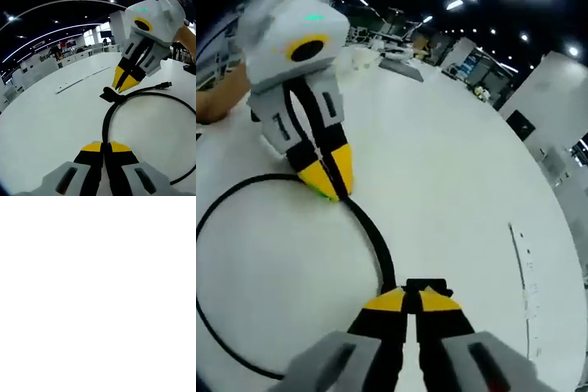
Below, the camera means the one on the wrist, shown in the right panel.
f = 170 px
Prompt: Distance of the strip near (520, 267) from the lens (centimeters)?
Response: 20.3 centimeters

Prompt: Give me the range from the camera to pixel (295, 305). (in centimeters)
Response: 10.1 centimeters

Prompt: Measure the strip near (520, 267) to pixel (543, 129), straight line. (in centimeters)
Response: 268.4 centimeters

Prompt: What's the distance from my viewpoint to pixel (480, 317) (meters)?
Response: 0.139 meters

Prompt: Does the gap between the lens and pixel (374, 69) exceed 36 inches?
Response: no

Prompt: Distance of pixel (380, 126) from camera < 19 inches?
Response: yes

